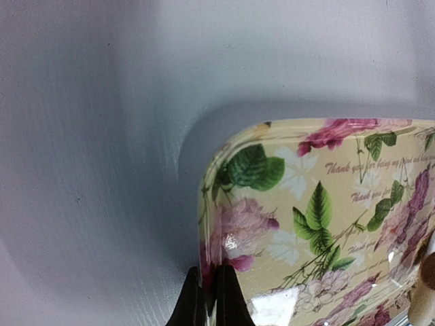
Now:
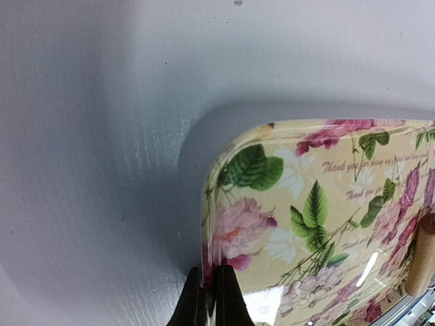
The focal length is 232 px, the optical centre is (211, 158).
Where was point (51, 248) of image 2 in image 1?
[29, 231]
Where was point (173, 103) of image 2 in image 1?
[124, 99]
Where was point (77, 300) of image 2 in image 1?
[54, 283]
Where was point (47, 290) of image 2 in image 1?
[28, 272]
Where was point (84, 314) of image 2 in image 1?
[61, 297]
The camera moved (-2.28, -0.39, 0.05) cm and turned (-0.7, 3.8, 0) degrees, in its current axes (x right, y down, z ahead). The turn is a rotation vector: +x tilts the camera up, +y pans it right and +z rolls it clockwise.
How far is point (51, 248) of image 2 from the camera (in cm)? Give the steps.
In image 1: (29, 231)
Lens distortion: too large to triangulate
Estimated depth ≈ 7.2 cm
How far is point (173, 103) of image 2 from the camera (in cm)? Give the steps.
In image 1: (124, 99)
Lens distortion: too large to triangulate
Estimated depth ≈ 7.1 cm
